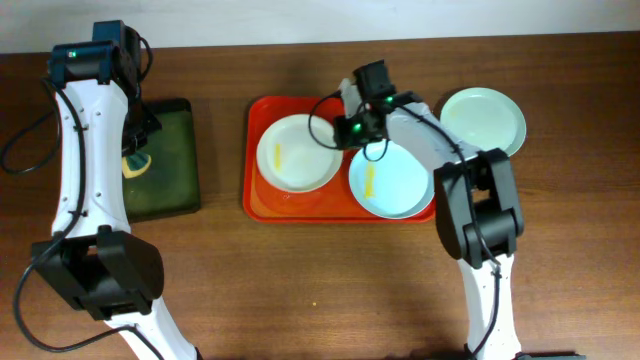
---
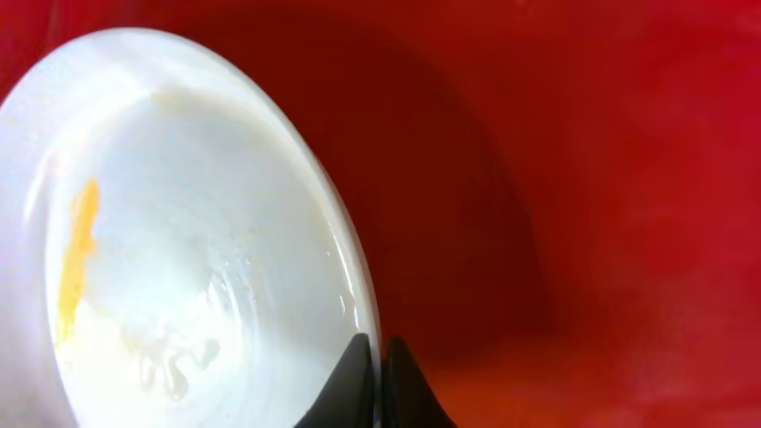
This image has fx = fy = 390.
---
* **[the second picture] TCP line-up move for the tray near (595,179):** 5.0 centimetres to the right, then 4.2 centimetres up
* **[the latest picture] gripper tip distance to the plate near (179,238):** 7.5 centimetres
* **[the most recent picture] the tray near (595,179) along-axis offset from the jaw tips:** 1.2 centimetres
